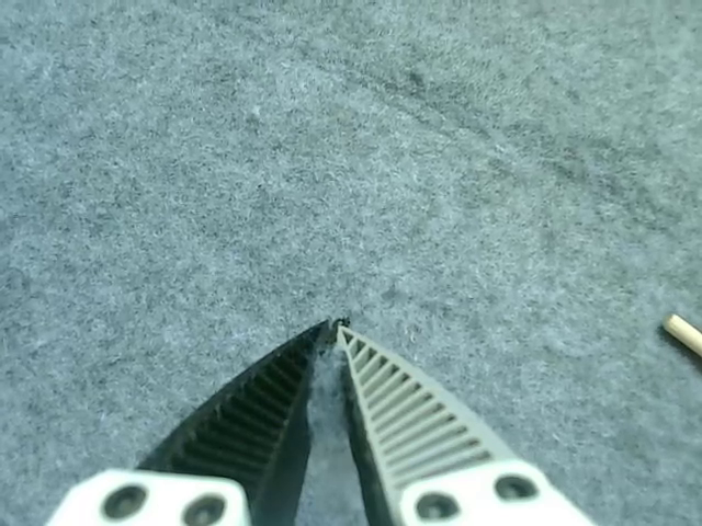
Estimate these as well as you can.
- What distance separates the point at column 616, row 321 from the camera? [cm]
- about 15.8 centimetres
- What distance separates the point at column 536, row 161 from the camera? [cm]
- about 17.1 centimetres
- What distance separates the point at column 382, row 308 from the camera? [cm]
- about 16.4 centimetres
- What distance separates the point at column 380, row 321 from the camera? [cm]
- about 16.3 centimetres
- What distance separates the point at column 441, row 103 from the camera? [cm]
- about 17.8 centimetres
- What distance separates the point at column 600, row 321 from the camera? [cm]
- about 15.8 centimetres
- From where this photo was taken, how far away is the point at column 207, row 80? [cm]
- about 18.9 centimetres
